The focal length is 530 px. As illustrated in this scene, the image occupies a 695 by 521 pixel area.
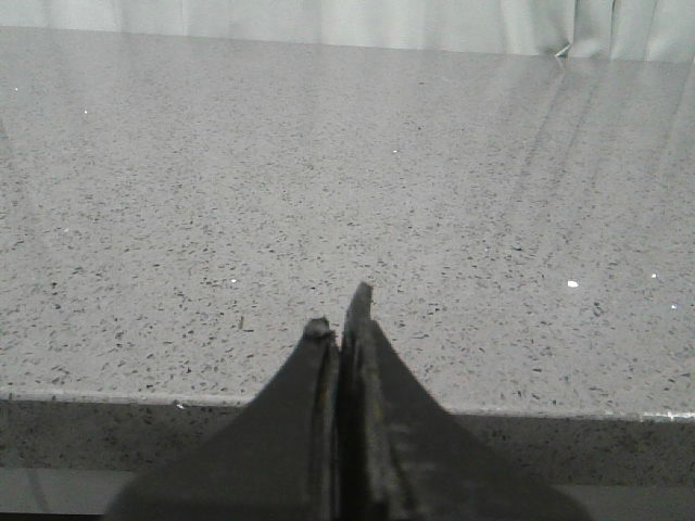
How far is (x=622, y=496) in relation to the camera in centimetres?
20.0

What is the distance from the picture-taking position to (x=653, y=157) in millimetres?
412

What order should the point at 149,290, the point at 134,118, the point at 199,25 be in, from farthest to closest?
the point at 199,25 > the point at 134,118 > the point at 149,290

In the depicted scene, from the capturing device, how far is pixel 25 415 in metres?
0.183

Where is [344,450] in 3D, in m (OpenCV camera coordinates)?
(-0.001, 0.037, 0.091)

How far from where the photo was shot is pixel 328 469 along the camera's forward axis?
0.246ft

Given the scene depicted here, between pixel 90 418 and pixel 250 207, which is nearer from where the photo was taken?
pixel 90 418

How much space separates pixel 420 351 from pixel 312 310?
0.050m

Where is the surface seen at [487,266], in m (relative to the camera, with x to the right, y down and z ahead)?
(0.069, 0.015, 0.266)

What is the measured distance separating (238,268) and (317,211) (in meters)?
0.072

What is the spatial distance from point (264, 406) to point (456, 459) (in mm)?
28

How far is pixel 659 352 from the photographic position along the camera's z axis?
21.7 centimetres

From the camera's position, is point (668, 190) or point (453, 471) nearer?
point (453, 471)

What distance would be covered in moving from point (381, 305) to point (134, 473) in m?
0.115

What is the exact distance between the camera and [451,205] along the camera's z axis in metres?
0.322

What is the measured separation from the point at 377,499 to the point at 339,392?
4.4cm

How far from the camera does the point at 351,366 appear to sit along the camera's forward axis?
99 millimetres

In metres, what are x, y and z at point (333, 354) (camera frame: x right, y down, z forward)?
(-0.003, 0.024, 0.107)

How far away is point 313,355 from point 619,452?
5.96 inches

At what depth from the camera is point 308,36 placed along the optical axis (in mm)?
733

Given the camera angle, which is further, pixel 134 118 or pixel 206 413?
pixel 134 118

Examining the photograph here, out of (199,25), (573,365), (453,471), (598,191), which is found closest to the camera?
(453,471)

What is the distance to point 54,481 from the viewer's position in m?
0.195
